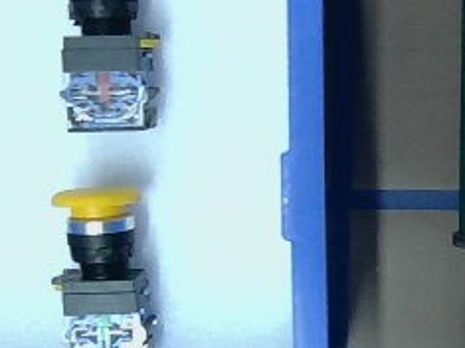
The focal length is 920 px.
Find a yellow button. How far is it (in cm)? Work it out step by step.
Pixel: (88, 202)
Edges: (54, 204), (133, 204)
Apparent span = 133 - 54 = 79 px
Real span ≈ 3.3 cm
Depth = focal length · real span / apparent span = 920 · 3.3 / 79 = 38.4 cm
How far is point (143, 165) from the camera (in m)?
0.412
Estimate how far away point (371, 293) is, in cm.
45.2
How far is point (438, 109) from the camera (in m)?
0.436
